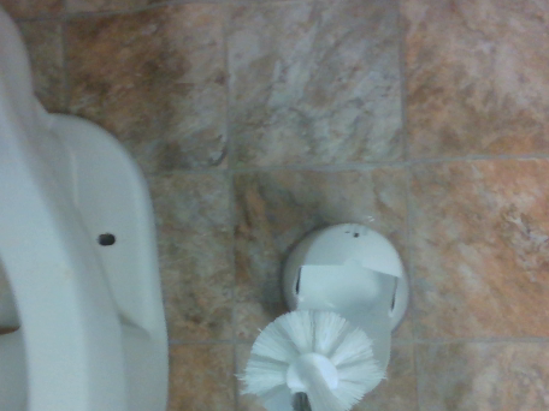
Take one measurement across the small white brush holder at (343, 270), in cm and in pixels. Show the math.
True span ≈ 13.9 cm
Opposite edges: (296, 247), (404, 315)
Span in pixels = sqrt((404 - 296)^2 + (315 - 247)^2) = 128 px
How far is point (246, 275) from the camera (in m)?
0.839
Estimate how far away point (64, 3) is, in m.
0.898
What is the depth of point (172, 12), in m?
0.875
